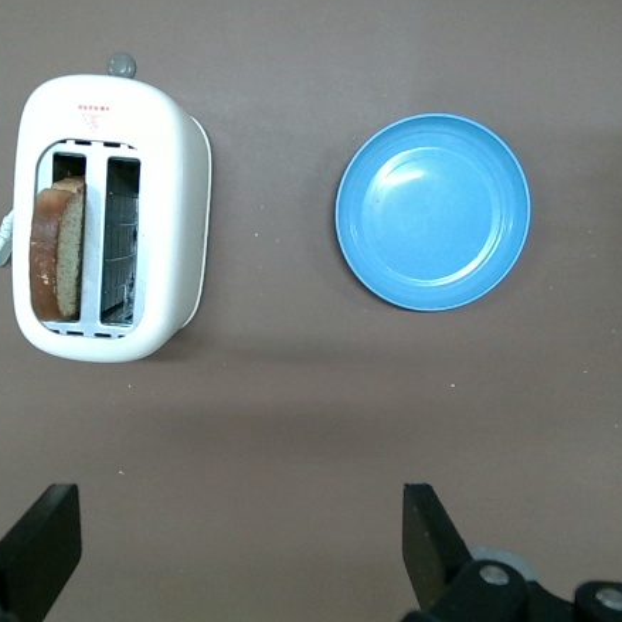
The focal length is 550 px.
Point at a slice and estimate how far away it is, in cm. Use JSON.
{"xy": [57, 224], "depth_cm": 37.4}
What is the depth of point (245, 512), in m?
0.615
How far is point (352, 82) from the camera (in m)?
0.559
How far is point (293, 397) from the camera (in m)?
0.599
